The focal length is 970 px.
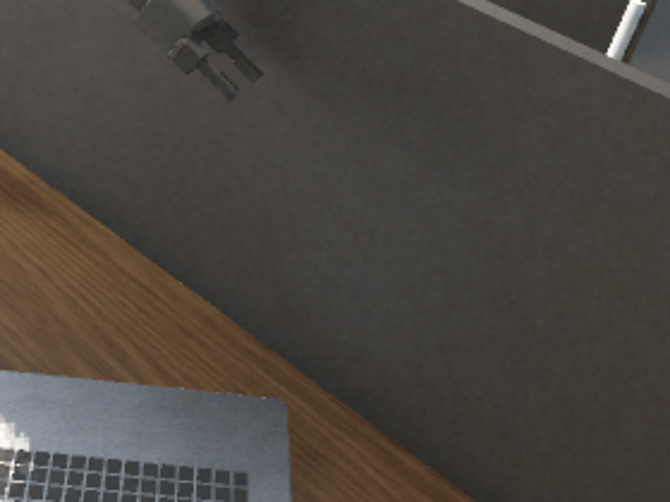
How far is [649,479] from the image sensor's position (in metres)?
0.97

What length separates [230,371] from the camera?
1.16m

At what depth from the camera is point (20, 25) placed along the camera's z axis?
1.20 m

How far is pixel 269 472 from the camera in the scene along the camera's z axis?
1.06 metres

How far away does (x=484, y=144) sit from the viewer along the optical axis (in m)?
0.88

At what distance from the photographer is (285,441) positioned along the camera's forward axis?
1092 mm
